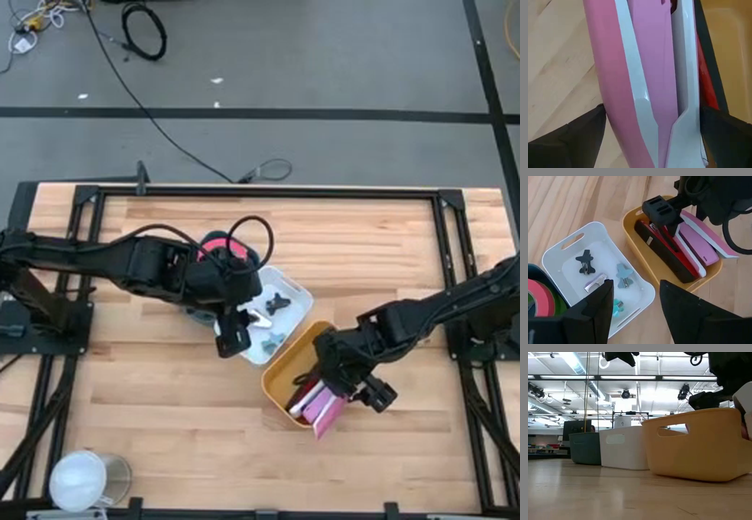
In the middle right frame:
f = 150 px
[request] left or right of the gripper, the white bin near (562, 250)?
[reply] Going by the photo, left.
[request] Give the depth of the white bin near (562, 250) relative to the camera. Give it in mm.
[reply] 312 mm, roughly.
